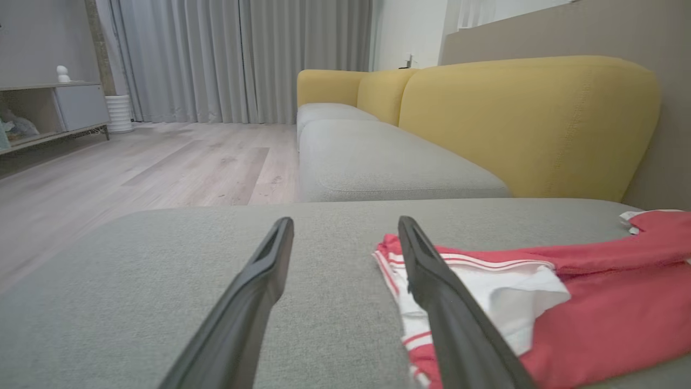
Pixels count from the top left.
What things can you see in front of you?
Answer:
Sofa, red and white garment, curtains, cabinet, wooden floor, gripper fingers
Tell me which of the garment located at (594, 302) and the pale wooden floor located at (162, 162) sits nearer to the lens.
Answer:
The garment.
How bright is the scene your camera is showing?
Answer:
The room is evenly and fairly brightly lit.
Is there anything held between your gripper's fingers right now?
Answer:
No, my fingers are open with nothing held between them.
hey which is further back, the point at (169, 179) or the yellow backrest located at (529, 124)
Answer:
My answer is the point at (169, 179).
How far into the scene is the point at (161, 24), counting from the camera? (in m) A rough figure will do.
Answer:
About 2.8 m.
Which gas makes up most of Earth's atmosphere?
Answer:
Nitrogen
